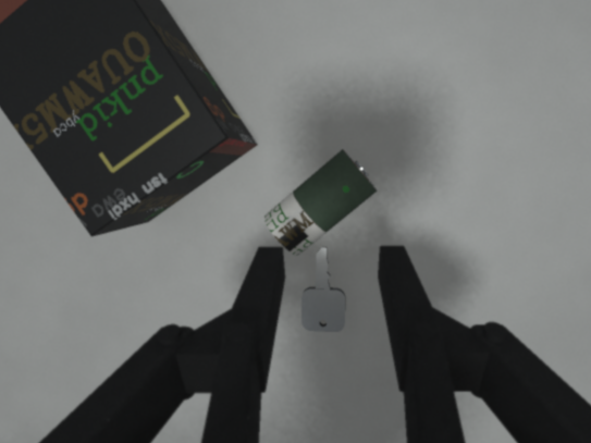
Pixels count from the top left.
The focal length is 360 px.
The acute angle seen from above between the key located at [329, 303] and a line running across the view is 90 degrees.
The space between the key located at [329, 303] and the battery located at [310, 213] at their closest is 0.3 inches.
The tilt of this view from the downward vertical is 13 degrees.
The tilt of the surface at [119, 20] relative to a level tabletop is 0 degrees.
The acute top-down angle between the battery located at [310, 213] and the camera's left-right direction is 41 degrees.
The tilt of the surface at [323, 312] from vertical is 90 degrees.
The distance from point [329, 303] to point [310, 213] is 2.2 inches.
